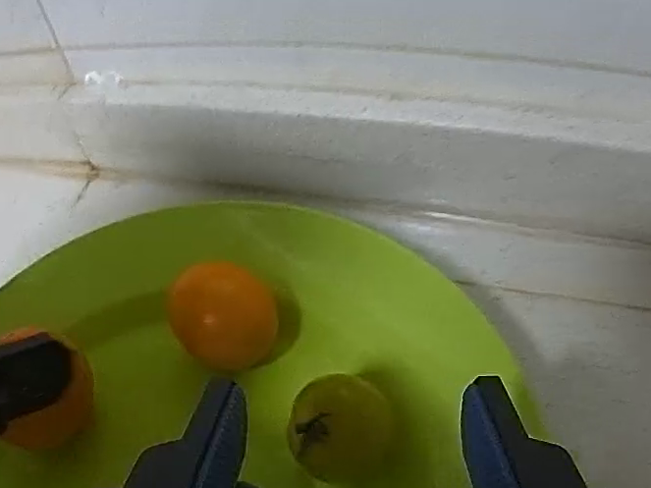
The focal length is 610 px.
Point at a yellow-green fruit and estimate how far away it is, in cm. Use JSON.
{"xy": [342, 420], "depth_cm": 14.5}
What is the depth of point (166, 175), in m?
0.260
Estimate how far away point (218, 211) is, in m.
0.214
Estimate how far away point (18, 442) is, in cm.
15.7
